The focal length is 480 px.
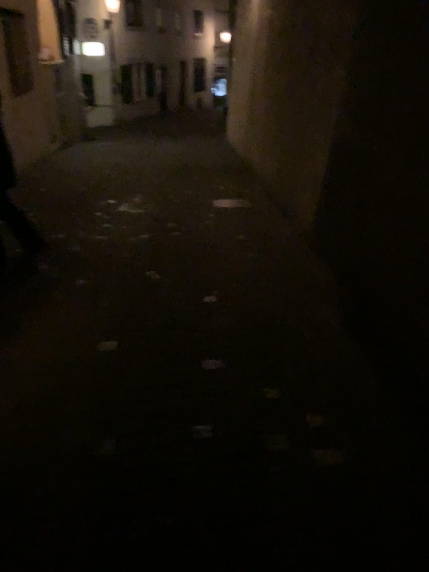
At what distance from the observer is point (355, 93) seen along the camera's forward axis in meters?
3.02

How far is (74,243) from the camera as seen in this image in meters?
4.62

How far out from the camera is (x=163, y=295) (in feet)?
11.3

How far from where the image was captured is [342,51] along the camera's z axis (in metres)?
3.50

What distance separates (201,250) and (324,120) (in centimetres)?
155

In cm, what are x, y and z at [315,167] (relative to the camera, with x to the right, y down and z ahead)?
(88, -97, 411)

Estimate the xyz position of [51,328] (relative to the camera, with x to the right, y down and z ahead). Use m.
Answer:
(-1.00, 0.30, 2.93)

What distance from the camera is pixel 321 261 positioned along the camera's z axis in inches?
153

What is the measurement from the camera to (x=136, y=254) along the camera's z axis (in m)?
4.33

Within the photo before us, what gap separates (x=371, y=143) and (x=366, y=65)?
0.61 m

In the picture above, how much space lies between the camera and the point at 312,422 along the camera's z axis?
2051 millimetres

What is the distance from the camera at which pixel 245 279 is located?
371 centimetres

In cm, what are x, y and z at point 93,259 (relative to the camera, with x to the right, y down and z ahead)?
(-106, -18, 420)

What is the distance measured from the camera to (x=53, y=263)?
4035mm
